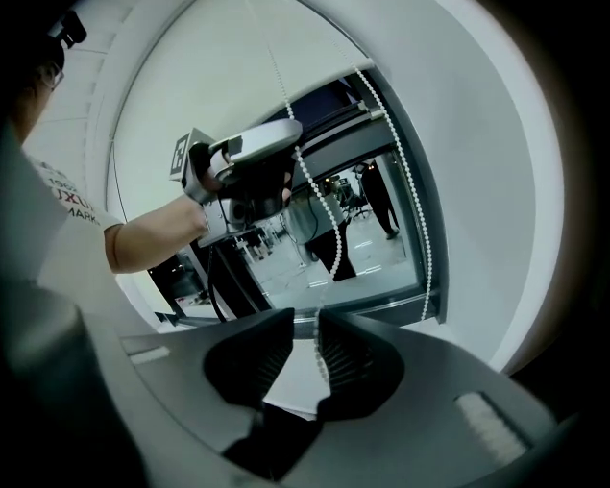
From the camera's viewpoint, the closer of the surface at <398, 121> and the surface at <207, 223> is the surface at <207, 223>.
Relative to the camera, the surface at <390, 280> is deeper than the surface at <409, 320> by 23.0 centimeters.
The distance from the camera to the surface at <348, 301> is 69.2 centimeters.
The scene depth at the surface at <394, 299> is 53.5 centimeters.
From the viewpoint of this photo, the surface at <416, 296> is 47.7 centimeters away.
The distance of the surface at <398, 121> from the surface at <409, 320> is about 61.6 centimeters.
